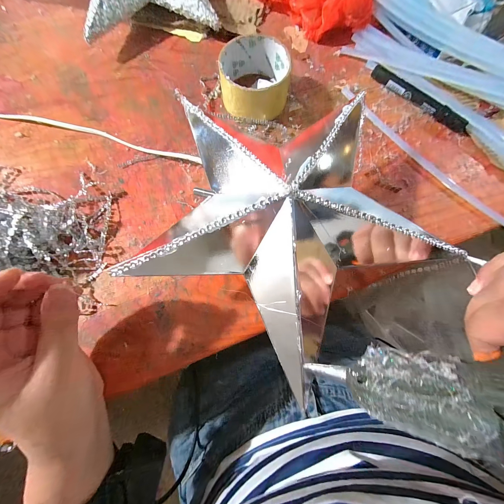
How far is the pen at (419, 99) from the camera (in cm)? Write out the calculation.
Opposite edges: (372, 69), (466, 129)
Real size parallel to the image plane ≈ 14.1 cm
Size in the image = √((466 − 372)² + (129 − 69)²) = 112 px
Focal length ≈ 230 px
Distance from the camera = focal length × real size / size in the image = 230 × 14.1 / 112 = 29.0 cm
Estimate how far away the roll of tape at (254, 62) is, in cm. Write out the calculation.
Opposite edges: (256, 34), (255, 120)
Real size parallel to the image plane ≈ 10.3 cm
Size in the image = √((256 − 255)² + (120 − 34)²) = 86 px
Distance from the camera = focal length × real size / size in the image = 230 × 10.3 / 86 = 27.5 cm
